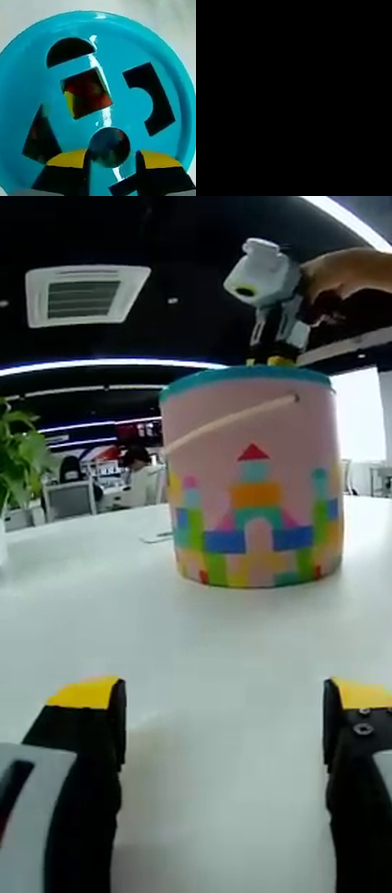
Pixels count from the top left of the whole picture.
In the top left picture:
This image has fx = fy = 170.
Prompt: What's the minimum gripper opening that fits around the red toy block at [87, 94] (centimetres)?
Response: 3.4 centimetres

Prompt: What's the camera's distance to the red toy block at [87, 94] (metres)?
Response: 0.135 metres

